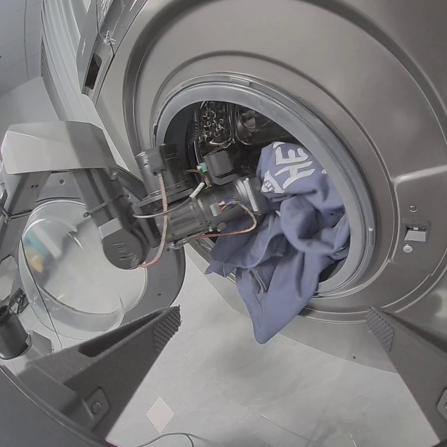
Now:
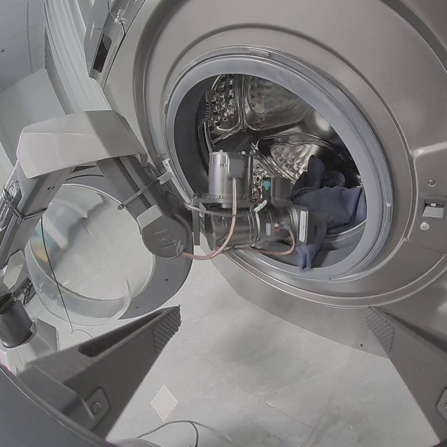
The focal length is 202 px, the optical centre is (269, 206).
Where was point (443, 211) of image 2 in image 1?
[425, 235]
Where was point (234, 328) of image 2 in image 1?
[228, 341]
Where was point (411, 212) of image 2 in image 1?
[394, 235]
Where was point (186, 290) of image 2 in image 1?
[180, 302]
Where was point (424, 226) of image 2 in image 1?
[407, 248]
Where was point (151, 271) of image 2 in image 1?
[144, 286]
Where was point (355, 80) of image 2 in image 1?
[335, 109]
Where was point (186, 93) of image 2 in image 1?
[173, 116]
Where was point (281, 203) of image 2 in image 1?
moved
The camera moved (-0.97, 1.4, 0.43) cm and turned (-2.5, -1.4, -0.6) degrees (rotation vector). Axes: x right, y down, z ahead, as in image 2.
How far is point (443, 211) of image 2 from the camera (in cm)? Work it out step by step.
Match in image 1: (425, 235)
Lens distortion: too large to triangulate
Estimated depth ≈ 12.6 cm
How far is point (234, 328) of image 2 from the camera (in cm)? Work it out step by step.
Match in image 1: (228, 341)
Lens distortion: too large to triangulate
Estimated depth ≈ 58.5 cm
